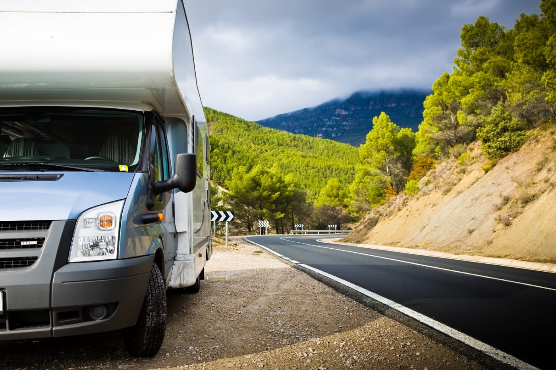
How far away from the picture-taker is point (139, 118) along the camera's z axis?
4367mm

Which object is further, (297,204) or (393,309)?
(297,204)

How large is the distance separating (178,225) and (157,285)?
1306 mm

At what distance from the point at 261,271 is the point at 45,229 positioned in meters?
7.74

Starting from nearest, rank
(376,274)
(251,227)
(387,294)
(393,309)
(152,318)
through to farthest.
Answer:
(152,318), (393,309), (387,294), (376,274), (251,227)

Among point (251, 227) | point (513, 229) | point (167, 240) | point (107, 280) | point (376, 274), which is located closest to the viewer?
point (107, 280)

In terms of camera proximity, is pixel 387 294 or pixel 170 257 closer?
pixel 170 257

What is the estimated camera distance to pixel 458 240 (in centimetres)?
1942

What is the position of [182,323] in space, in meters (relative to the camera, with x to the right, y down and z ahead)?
(-1.13, 1.63, 5.32)

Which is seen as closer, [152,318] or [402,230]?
[152,318]

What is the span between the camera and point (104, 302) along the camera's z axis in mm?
3209

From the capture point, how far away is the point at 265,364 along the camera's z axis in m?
3.76

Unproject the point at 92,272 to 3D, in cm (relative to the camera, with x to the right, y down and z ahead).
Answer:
(-131, 62, 316)

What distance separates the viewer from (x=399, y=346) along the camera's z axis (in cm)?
419

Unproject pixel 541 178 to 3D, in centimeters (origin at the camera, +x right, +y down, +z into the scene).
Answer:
(1064, -26, 1814)

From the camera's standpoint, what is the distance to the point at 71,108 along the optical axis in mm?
4262

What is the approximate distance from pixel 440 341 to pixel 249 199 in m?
60.4

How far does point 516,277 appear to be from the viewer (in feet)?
29.7

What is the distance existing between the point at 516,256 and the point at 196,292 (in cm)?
1096

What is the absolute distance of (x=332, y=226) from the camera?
7106 cm

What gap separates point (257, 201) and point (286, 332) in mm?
61765

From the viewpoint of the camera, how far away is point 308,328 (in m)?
4.98

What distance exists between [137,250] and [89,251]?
37cm
